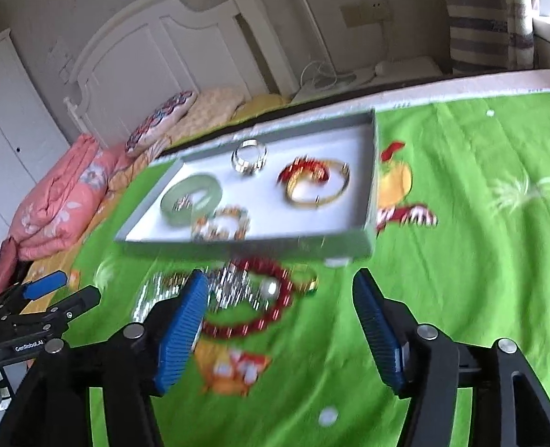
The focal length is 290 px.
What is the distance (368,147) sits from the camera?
0.902 feet

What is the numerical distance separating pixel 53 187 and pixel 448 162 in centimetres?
128.3

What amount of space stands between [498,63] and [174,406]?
0.85 metres

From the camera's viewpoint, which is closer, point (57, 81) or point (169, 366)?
point (169, 366)

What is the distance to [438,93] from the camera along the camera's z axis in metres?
0.31

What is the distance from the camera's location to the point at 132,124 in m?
1.46

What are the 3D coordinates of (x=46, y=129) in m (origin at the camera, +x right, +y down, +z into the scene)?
(-1.861, -0.722, 1.689)

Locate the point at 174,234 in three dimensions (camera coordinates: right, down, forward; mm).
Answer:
(-115, 14, 317)

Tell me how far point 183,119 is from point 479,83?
3.180 ft

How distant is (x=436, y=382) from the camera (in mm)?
54

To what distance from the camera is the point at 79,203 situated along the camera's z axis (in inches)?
38.52

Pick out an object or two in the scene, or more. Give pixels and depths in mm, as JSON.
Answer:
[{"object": "green bedspread", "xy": [488, 270], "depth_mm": 139}]

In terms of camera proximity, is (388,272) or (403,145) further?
(403,145)

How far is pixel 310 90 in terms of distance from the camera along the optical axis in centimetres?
93.0

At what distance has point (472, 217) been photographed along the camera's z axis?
0.17 m

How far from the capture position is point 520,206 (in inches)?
6.00

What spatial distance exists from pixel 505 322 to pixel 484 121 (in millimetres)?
223

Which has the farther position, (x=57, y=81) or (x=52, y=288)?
(x=57, y=81)
